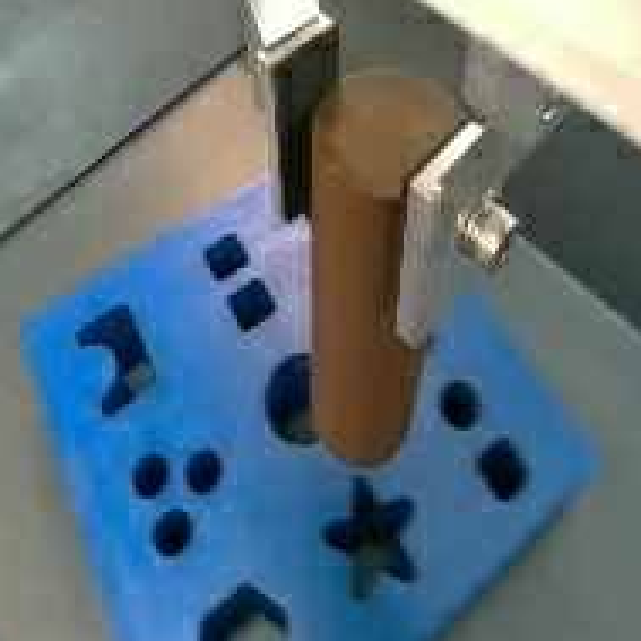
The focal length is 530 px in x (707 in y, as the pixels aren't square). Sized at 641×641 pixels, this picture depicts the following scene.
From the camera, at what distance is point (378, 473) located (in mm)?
261

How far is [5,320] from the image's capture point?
370 mm

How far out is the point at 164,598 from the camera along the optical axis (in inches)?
9.35

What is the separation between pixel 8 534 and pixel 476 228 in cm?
30.7

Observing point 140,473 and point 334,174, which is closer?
point 334,174

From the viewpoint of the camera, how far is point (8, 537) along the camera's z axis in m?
0.303

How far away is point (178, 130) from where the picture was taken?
1.475 feet

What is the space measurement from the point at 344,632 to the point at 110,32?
0.391 meters

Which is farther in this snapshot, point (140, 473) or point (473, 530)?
point (140, 473)

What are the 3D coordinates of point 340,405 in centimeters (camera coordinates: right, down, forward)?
(0.7, 2.0, 16.9)

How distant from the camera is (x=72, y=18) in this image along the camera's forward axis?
1.390ft

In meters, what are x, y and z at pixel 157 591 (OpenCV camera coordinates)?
(-0.074, 0.093, 0.239)

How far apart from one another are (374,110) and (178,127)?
35.3cm

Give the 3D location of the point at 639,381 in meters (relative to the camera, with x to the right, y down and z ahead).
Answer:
(0.207, 0.030, 0.335)

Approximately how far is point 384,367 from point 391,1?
1.038 ft

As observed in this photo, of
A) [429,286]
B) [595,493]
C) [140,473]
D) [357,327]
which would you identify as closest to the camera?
[429,286]

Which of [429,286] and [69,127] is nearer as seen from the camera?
[429,286]

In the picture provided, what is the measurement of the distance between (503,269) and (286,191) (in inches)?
10.58

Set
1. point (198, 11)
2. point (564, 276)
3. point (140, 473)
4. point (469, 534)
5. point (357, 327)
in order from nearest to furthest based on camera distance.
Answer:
point (357, 327)
point (469, 534)
point (140, 473)
point (564, 276)
point (198, 11)

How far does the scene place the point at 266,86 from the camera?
0.133 metres

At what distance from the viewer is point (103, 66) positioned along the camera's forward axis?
17.09 inches

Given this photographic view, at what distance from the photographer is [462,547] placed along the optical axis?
244mm

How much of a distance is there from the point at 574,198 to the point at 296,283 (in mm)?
195
